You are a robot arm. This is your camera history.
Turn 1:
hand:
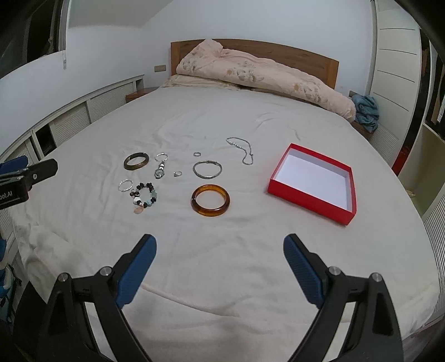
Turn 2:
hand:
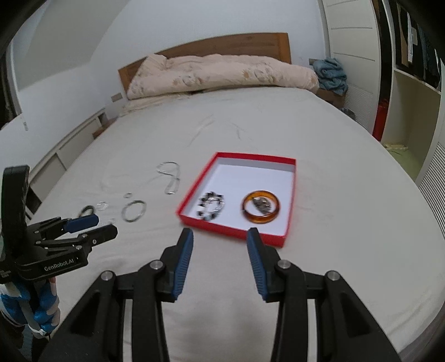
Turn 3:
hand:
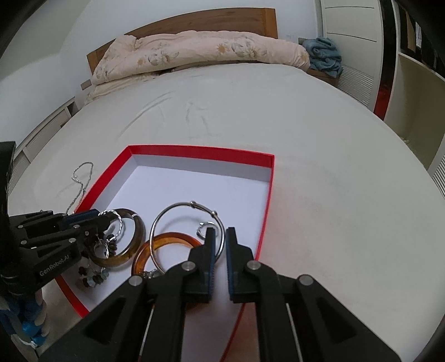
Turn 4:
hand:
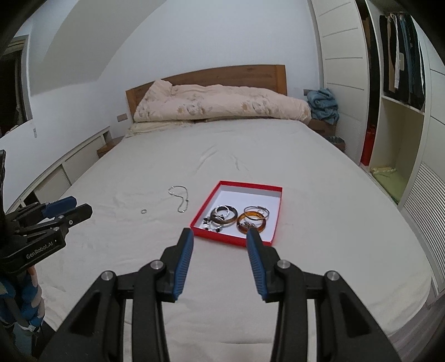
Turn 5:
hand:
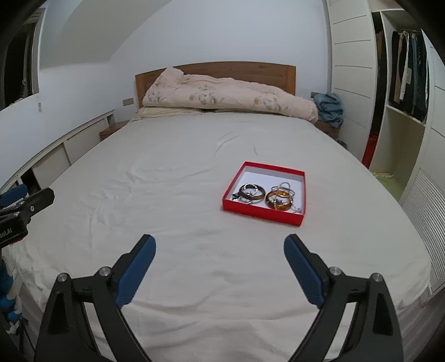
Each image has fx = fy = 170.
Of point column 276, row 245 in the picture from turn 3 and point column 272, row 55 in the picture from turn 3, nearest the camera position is point column 276, row 245 in the picture from turn 3.
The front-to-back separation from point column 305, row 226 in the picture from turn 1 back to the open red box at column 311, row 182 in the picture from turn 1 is 8.7 centimeters.
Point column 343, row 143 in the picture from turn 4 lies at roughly 123.9 centimeters from the camera.
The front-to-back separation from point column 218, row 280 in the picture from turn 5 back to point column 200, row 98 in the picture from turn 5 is 101.8 centimeters.
